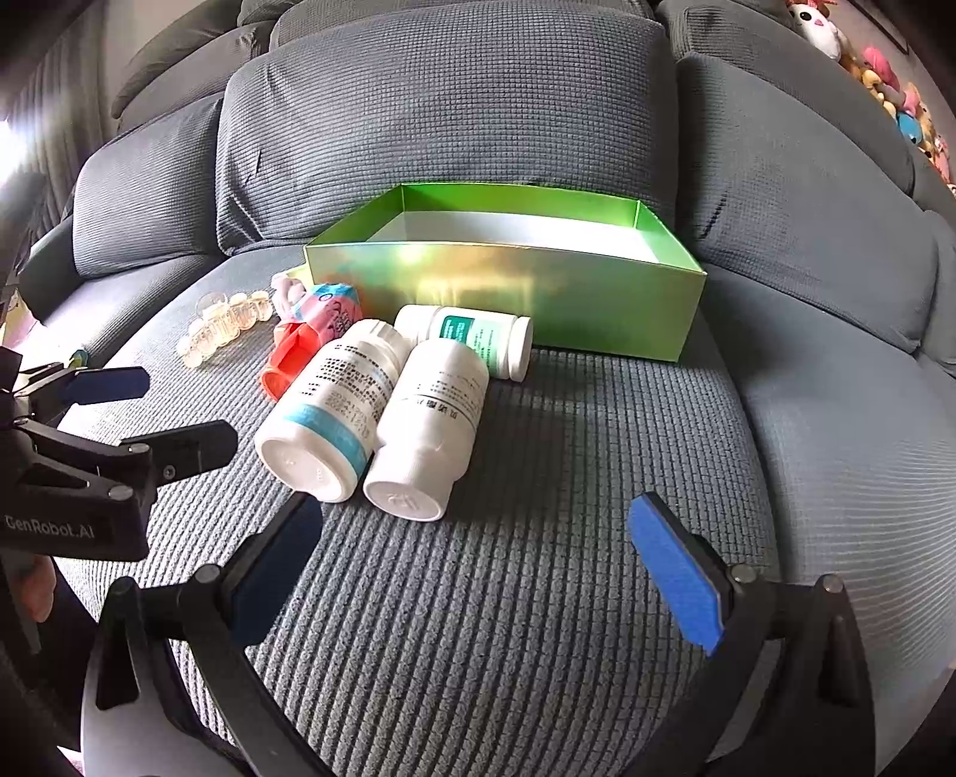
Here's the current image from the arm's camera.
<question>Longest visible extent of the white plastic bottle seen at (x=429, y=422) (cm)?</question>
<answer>Probably 9.2 centimeters.</answer>
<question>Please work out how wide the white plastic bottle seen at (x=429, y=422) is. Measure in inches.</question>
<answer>1.8 inches, roughly.</answer>
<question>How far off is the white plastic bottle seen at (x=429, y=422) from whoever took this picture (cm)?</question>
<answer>It's roughly 16.4 centimeters from the lens.</answer>
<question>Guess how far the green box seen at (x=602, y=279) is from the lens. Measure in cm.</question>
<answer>I'd say 20.3 centimeters.</answer>
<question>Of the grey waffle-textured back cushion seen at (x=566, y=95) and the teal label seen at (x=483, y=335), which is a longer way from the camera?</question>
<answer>Probably the grey waffle-textured back cushion.</answer>
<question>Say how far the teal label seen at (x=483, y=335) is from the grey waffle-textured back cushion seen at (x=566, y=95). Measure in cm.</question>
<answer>The distance is about 31.5 centimeters.</answer>
